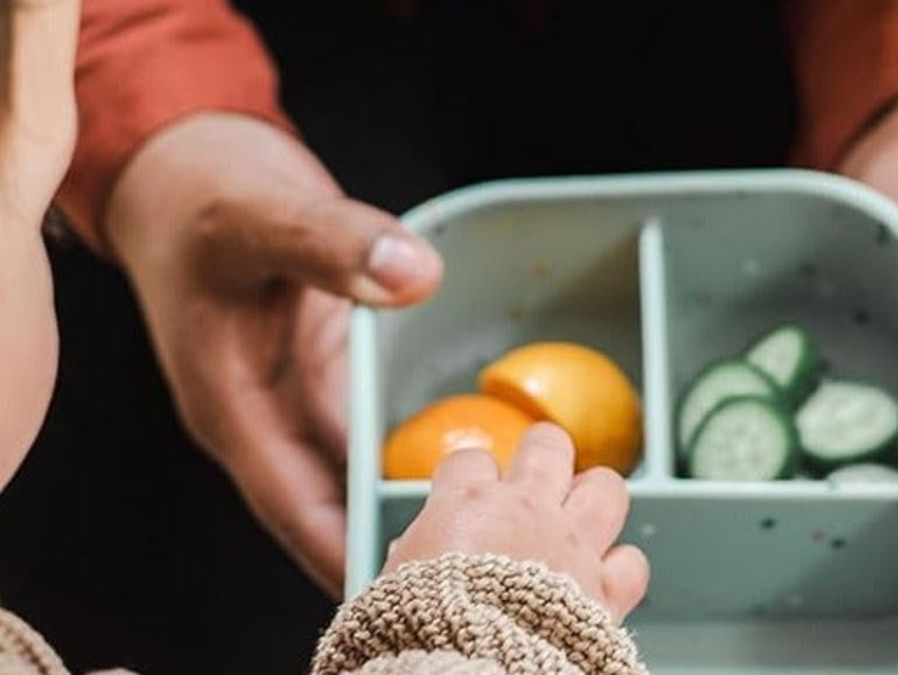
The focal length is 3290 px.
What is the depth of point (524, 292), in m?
0.923
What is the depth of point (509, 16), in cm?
106.2
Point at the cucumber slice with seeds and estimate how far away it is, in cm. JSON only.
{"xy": [849, 425], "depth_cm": 88.5}
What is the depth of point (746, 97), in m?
1.046
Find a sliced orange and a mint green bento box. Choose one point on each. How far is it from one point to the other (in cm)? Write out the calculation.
Sliced orange: at (573, 397), depth ≈ 88.7 cm
Mint green bento box: at (736, 549), depth ≈ 86.3 cm
Offset in the image plane ≈ 5.9 cm
Depth offset = 88.7 - 86.3 = 2.4 cm
Straight-line distance = sqrt(offset in the image plane^2 + depth offset^2) = sqrt(5.9^2 + 2.4^2) = 6.4 cm
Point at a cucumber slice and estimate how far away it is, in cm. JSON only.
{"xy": [745, 443], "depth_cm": 87.9}
